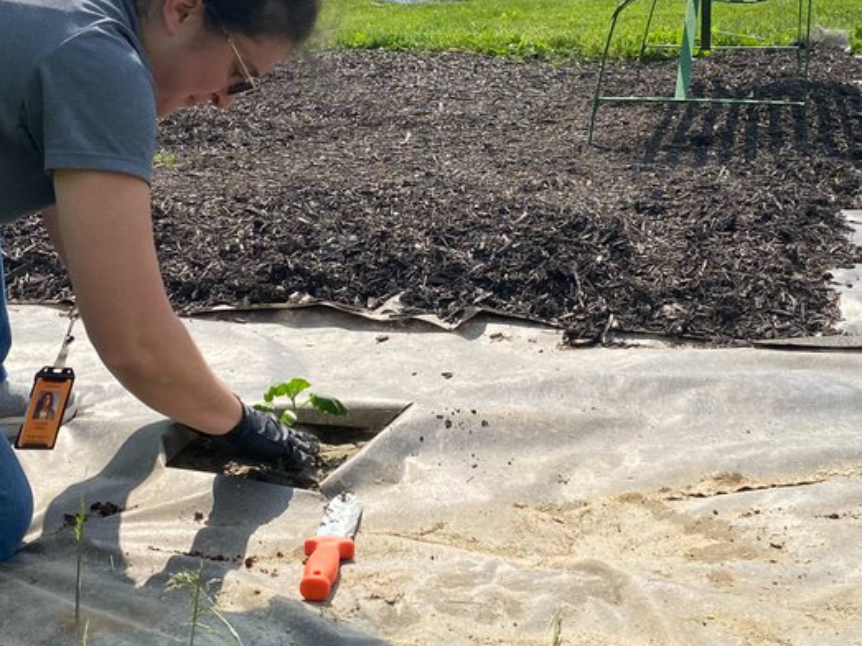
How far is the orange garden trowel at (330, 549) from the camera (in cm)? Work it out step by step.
Edges: (339, 495), (320, 602)
Physical size ≈ 18.8 cm
Size in the image = √((339 - 320)² + (602 - 495)²) = 109 px
Focal length ≈ 1350 px
Distance = focal length · physical size / size in the image = 1350 · 18.8 / 109 = 232.8 cm
